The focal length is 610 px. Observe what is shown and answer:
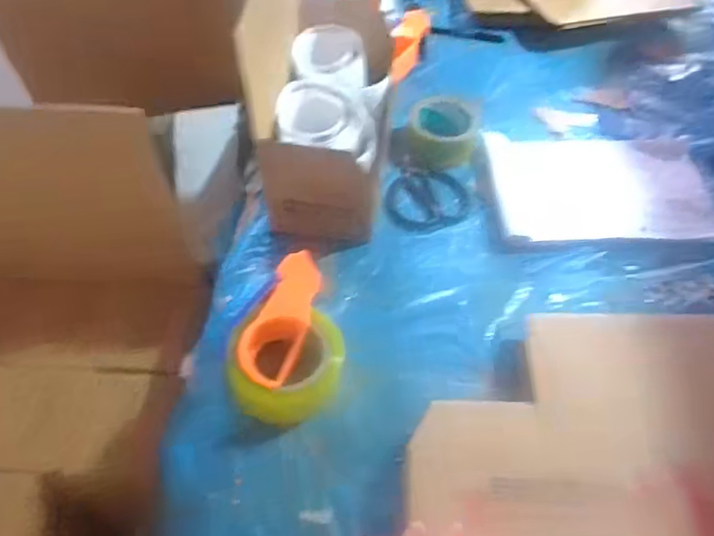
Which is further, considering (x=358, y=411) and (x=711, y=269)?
(x=711, y=269)

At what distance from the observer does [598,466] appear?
20.39 inches

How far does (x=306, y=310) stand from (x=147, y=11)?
73.9 cm

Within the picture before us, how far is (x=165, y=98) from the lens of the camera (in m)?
1.167

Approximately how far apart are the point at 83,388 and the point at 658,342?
64.1cm

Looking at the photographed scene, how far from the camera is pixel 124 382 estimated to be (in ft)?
2.405

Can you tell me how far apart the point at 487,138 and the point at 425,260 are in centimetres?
22.4

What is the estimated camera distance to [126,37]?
1.110 metres

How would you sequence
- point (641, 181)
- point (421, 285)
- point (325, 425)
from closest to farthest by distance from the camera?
point (325, 425) < point (421, 285) < point (641, 181)

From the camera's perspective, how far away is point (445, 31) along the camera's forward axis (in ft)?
3.495

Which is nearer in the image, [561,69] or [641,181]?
[641,181]

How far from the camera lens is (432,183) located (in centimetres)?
81.4

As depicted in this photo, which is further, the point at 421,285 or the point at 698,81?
the point at 698,81

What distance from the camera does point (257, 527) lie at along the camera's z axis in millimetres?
546

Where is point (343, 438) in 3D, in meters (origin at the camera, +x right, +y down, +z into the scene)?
(-0.012, 0.166, 0.584)

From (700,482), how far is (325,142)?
514 millimetres

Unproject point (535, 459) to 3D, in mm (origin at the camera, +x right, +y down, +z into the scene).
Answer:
(162, 174, 533)

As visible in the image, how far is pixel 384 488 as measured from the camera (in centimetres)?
55.7

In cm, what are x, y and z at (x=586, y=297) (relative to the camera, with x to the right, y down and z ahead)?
(26.8, 3.5, 70.2)

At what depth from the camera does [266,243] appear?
0.742 m

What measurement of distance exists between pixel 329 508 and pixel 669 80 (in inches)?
33.17

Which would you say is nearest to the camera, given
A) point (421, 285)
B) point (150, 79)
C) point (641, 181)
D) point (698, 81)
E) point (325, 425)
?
point (325, 425)

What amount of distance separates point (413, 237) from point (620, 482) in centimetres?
36.8
